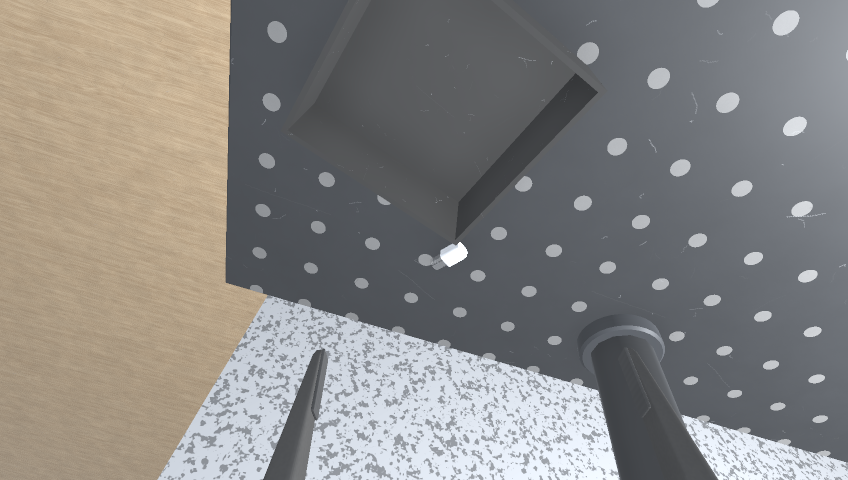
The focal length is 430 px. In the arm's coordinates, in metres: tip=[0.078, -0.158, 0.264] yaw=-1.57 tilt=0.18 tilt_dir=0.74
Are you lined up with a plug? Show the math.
Plug: at (449, 256)
Going straight down, the gripper lands at: (480, 93)
Offset right in the picture ~ -0.018 m
Offset up in the picture ~ -0.160 m
Picture right, in the arm's axes = (cos(yaw), sin(yaw)) = (cos(-1.57), sin(-1.57)) = (0.001, -1.000)
Picture up, in the arm's axes = (-sin(yaw), cos(yaw)) = (1.000, 0.001)
Move = offset right * picture right + offset up * picture up = -0.018 * (0.001, -1.000) + (-0.160) * (1.000, 0.001) = (-0.160, 0.018) m
Target = tip + move = (0.078, -0.158) + (-0.160, 0.018) = (-0.082, -0.140) m
Distance to move = sqrt((-0.160)**2 + 0.018**2) = 0.161 m
Lined up (within 0.02 m)? 0.161 >= 0.02, so no
